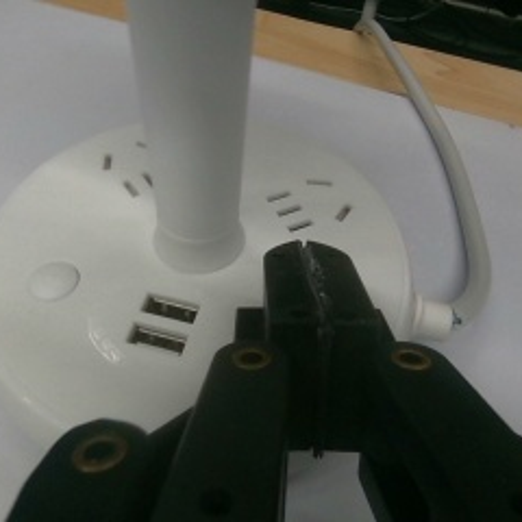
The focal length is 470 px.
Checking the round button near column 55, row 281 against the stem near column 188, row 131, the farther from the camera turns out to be the round button.
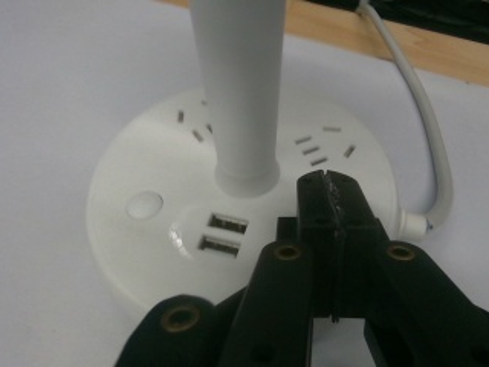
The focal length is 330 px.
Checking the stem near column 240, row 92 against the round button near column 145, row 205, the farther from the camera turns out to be the round button.
